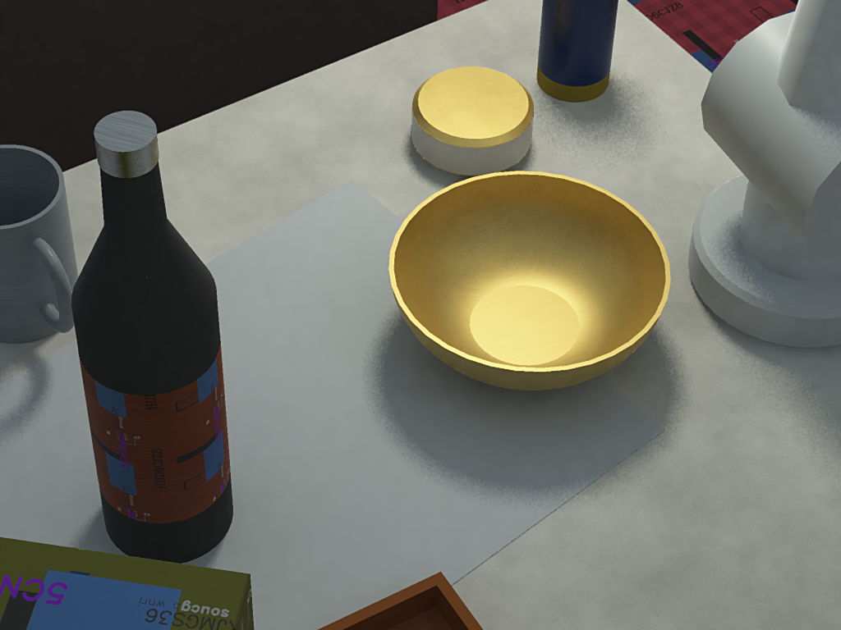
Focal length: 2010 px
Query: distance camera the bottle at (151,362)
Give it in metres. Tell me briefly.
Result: It's 1.03 metres away.
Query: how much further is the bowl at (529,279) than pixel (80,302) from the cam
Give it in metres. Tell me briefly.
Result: The bowl at (529,279) sits 0.29 metres further back.
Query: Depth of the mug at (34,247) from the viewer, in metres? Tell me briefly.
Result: I'd estimate 1.21 metres.
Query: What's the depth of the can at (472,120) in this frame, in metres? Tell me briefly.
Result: Its depth is about 1.38 metres.
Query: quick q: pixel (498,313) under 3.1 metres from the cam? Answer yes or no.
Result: yes
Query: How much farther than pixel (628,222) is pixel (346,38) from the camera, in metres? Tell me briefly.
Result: 0.48 metres, approximately.
